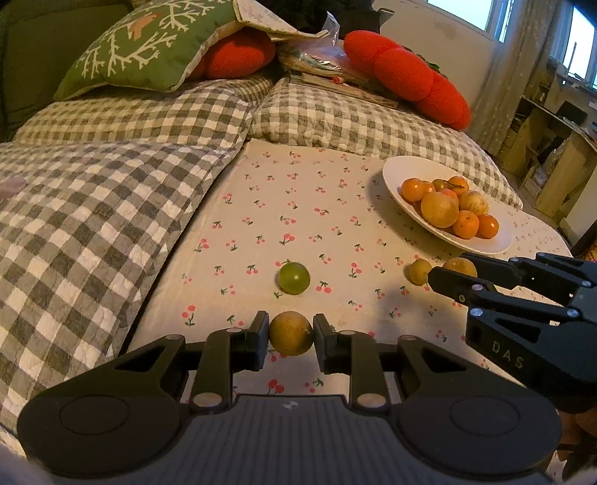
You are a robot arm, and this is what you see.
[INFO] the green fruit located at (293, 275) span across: 0.027 m
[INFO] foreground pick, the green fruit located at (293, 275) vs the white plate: The green fruit
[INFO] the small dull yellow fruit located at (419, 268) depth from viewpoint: 0.261 m
